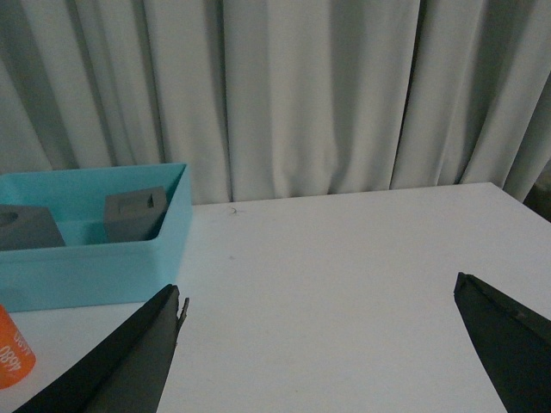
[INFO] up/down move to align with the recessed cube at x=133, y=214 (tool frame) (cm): 18 down
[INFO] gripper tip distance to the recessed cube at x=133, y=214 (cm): 45
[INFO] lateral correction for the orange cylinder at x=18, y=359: left
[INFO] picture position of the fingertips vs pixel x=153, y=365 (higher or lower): higher
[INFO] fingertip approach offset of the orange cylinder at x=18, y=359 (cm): 16
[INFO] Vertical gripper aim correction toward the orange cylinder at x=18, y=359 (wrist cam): down
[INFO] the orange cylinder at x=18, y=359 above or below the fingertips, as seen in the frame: below
